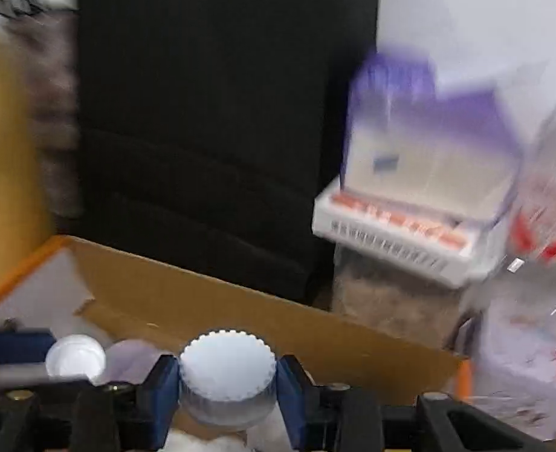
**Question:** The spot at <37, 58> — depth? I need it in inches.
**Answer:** Its depth is about 14.1 inches.

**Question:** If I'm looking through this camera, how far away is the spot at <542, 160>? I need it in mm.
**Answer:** 303 millimeters.

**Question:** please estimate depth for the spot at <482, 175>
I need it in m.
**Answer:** It's roughly 0.232 meters from the lens.

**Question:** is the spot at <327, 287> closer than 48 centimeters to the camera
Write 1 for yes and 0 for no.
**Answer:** 1

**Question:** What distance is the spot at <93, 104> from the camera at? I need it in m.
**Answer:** Looks like 0.370 meters.

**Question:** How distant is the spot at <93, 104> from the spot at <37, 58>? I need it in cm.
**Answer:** Straight line: 7.7 centimeters.

